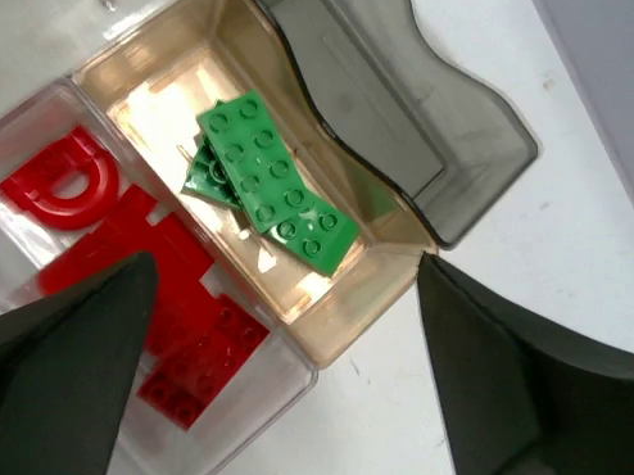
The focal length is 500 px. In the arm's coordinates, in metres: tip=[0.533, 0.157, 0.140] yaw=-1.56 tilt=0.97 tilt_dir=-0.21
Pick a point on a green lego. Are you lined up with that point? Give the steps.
Green lego: at (239, 130)
Going straight down, the gripper lands at: (224, 249)
Gap right in the image ≈ 0.002 m
Gap up in the image ≈ 0.059 m
Image right, in the arm's axes = (cos(yaw), sin(yaw)) = (cos(-1.56), sin(-1.56)) = (0.011, -1.000)
Image up, in the arm's axes = (-sin(yaw), cos(yaw)) = (1.000, 0.011)
Move = gap right × image right + gap up × image up = 0.002 × (0.011, -1.000) + 0.059 × (1.000, 0.011) = (0.059, -0.001) m
Target = tip + move = (0.533, 0.157) + (0.059, -0.001) = (0.592, 0.156) m
Length of the move = √(0.059² + (-0.001)²) = 0.059 m
Lined up (within 0.02 m)? 0.059 ≥ 0.02, so no
